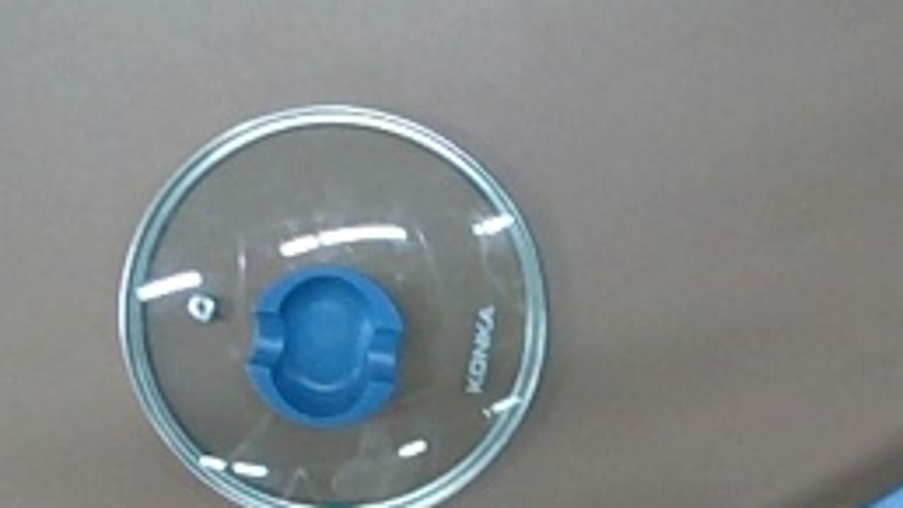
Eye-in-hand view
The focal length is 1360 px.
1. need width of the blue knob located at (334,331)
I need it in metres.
0.053
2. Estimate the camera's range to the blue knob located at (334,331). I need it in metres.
0.507
